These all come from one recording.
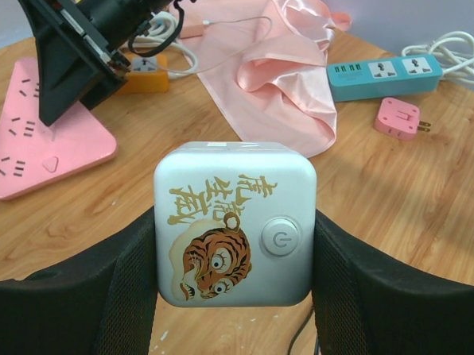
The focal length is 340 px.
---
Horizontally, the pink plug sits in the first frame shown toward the right.
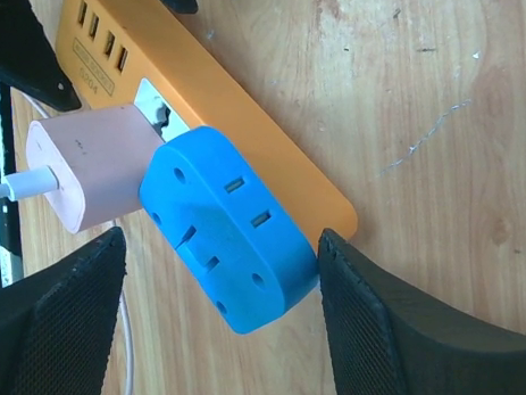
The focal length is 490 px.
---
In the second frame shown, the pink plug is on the left.
